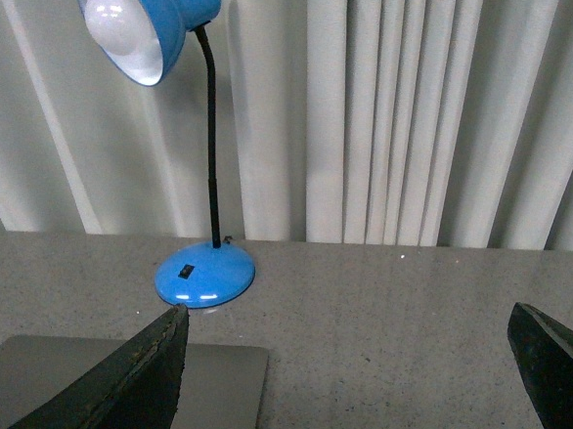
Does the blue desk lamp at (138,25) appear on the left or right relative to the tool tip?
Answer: Left.
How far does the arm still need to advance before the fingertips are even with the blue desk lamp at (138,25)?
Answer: 324 mm.
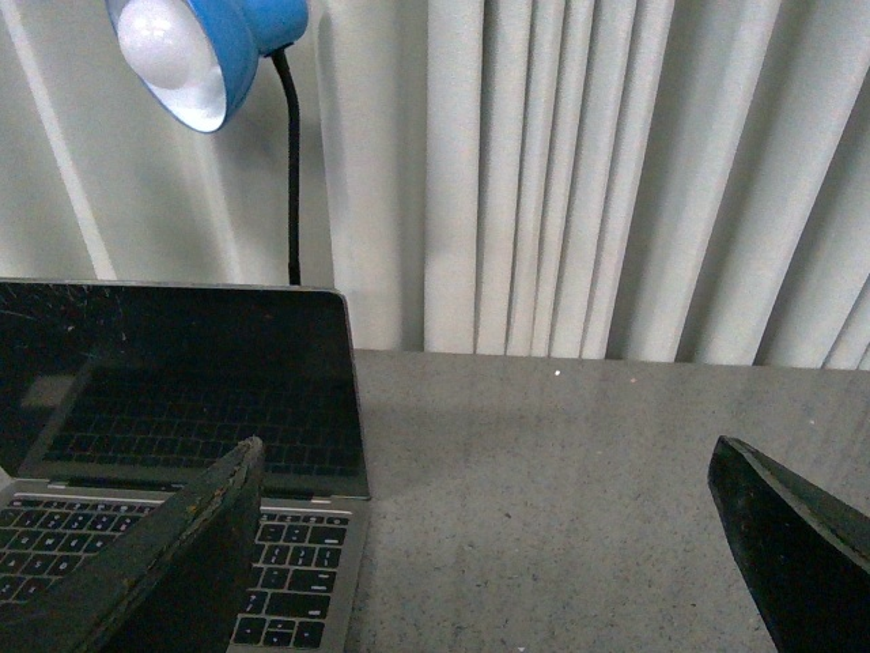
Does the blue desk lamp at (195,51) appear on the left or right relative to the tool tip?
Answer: Left.
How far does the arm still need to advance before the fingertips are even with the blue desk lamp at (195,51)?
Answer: 324 mm.
